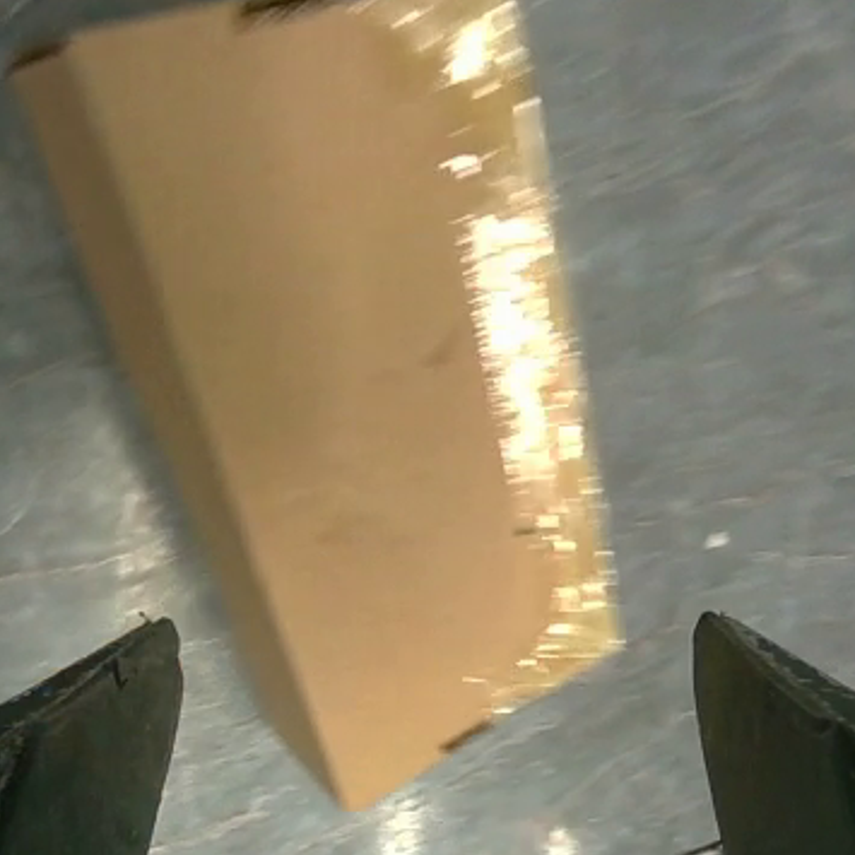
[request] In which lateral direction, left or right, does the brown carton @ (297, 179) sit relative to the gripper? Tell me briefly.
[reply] Should be left.
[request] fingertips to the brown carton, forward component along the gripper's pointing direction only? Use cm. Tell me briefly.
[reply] That'd be 8.7 cm.
